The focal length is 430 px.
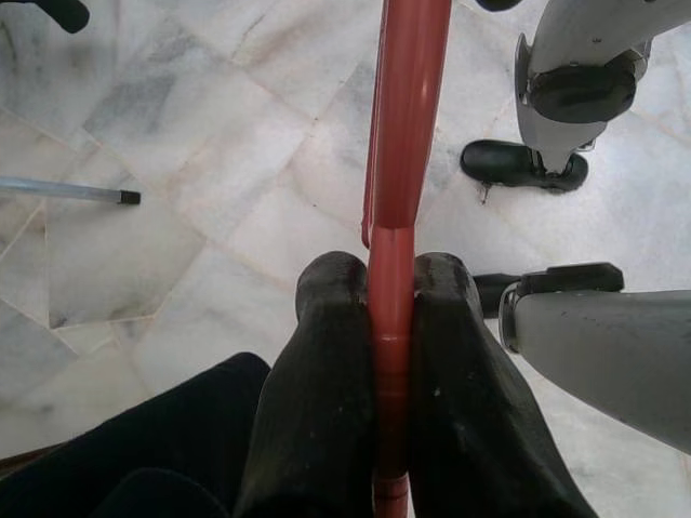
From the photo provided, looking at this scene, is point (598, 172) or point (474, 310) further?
point (598, 172)

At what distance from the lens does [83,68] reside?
804mm

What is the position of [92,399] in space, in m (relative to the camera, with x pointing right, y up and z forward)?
(-0.444, -0.247, 0.763)

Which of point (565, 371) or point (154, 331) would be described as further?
point (154, 331)

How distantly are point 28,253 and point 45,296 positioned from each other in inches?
3.46

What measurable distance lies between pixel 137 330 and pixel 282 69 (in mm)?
511

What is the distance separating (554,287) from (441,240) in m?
0.355

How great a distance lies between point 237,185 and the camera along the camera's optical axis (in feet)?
2.429

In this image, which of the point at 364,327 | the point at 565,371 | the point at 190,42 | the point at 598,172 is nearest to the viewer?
the point at 364,327

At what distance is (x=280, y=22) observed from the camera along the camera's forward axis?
746 millimetres

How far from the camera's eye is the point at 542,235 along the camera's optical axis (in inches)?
26.41

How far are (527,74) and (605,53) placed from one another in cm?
7.9

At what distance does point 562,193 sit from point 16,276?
0.954m

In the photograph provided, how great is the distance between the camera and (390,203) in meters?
0.072

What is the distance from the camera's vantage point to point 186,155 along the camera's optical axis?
2.482ft

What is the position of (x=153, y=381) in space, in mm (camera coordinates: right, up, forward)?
(-328, -209, 745)

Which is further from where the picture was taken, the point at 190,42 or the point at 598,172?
the point at 190,42

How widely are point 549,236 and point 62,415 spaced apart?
2.901 ft

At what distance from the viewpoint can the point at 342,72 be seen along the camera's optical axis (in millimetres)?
726

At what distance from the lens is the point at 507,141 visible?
2.226ft

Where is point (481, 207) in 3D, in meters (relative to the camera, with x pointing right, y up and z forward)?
(0.212, 0.080, 0.678)

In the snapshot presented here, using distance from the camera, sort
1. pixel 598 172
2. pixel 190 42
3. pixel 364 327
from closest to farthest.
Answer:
pixel 364 327 → pixel 598 172 → pixel 190 42

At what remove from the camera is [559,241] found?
66.8cm
